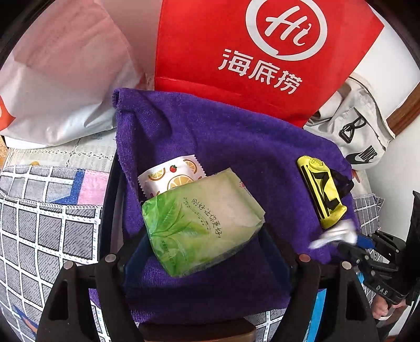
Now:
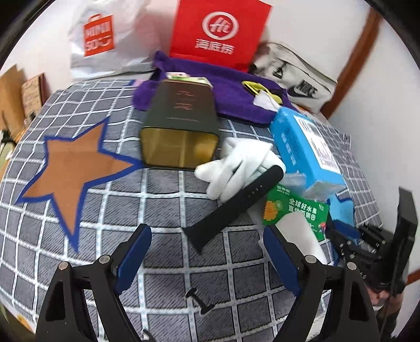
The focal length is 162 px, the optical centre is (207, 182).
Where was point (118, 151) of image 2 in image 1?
out of view
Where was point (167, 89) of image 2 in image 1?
out of view
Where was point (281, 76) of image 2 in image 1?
[349, 139]
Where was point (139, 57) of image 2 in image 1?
[80, 110]
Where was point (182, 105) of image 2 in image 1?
out of view
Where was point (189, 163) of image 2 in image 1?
out of view
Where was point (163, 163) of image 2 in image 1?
out of view
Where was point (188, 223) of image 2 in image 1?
out of view
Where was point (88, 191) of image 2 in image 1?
out of view
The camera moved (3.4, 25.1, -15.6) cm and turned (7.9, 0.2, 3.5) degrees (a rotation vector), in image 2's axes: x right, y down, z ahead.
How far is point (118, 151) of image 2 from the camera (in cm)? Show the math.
Match in image 1: out of view, so can't triangulate
Depth by eye: about 18.2 cm
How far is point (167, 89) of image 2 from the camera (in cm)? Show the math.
Match in image 1: out of view, so can't triangulate
Depth by eye: about 17.7 cm
